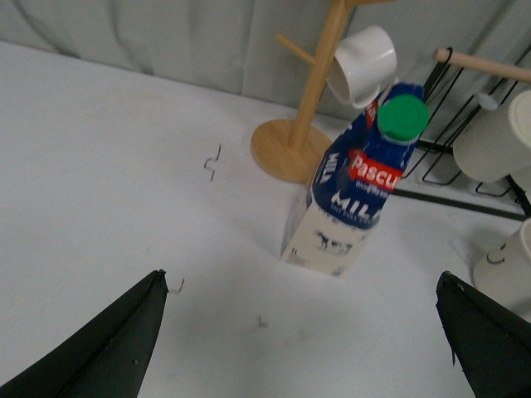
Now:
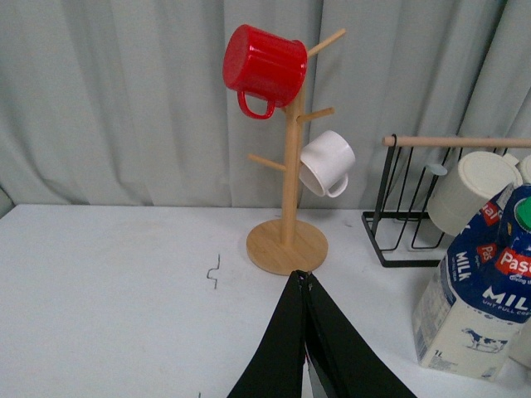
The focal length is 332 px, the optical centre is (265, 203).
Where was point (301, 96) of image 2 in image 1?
out of view
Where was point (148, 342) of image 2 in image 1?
[134, 222]
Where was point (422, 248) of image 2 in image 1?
[432, 183]
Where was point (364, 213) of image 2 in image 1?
hidden
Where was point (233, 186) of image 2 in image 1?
[247, 72]
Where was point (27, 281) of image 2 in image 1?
[7, 132]
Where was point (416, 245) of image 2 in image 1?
[427, 178]
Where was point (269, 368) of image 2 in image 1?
on the gripper
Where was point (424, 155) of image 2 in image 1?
[469, 82]
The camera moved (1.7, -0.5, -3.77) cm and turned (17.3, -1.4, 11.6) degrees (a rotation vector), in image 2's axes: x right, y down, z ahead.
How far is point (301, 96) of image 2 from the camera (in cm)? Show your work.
Match in image 1: out of view, so can't triangulate
Depth ≈ 38.8 cm
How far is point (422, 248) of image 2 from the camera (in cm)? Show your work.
Match in image 1: (432, 183)
Lens distortion: small
Corrected for the turn = (432, 183) rotated by (-17.3, 1.4, -11.6) degrees = (447, 249)
Parallax in x = 447 - 422 = 25 px
Pixels from centre = 447 - 265 = 182 px
Depth = (focal length * move right - pixels from centre * move ahead) / parallax = (332 * 1.7 - 182 * (-3.77)) / 25 = (564.4 - (-686.14)) / 25 = 1250.54 / 25 = 50.0 cm
